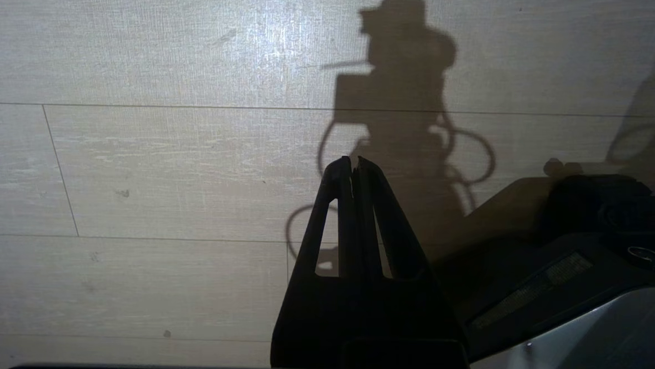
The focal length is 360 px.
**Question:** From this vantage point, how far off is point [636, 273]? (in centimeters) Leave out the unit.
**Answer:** 28.0

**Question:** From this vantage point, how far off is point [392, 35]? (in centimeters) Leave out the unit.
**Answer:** 42.7

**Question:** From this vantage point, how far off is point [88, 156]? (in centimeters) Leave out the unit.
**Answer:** 48.1

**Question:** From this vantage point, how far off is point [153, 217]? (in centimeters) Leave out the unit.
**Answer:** 51.7

